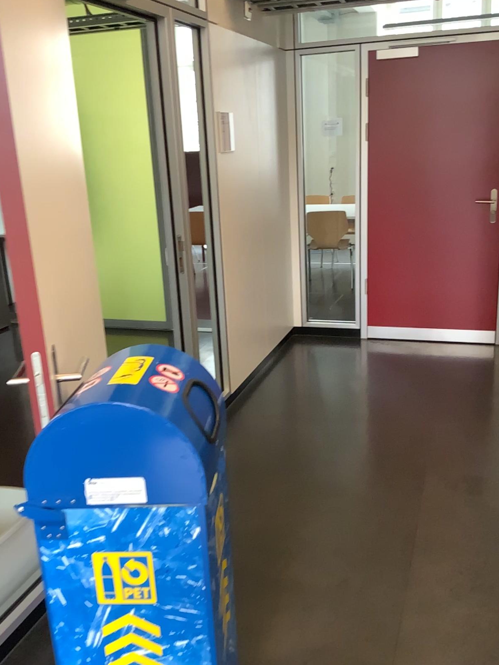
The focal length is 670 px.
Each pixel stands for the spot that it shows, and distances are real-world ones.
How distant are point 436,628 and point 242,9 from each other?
11.6 ft

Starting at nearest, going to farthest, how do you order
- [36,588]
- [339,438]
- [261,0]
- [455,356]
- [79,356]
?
1. [79,356]
2. [36,588]
3. [339,438]
4. [261,0]
5. [455,356]

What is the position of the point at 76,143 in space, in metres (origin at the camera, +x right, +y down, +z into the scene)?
(-0.53, -0.58, 2.06)

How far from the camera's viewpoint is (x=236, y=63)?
4036 mm

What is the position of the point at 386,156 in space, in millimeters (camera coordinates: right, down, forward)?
(991, -1273, 4793)

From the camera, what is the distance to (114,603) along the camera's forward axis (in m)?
1.47

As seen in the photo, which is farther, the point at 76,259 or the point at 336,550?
the point at 336,550

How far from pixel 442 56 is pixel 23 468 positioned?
13.6 feet

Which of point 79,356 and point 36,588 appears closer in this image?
point 79,356

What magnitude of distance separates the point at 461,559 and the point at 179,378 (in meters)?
1.55

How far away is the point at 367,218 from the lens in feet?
16.2

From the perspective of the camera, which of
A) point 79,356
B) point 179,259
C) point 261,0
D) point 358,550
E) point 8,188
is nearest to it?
point 8,188

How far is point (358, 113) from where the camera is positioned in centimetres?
475

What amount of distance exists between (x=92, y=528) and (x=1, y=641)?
1.05 metres

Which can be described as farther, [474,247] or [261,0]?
[474,247]

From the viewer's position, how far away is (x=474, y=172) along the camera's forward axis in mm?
4644

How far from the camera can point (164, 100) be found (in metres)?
3.11

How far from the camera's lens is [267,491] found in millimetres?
3058

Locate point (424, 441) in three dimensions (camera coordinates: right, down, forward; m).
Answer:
(0.91, 0.56, 3.45)

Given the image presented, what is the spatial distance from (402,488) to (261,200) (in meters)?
2.28

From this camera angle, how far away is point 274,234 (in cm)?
472

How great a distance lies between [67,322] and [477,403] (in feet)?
9.04

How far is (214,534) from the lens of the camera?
4.91 feet
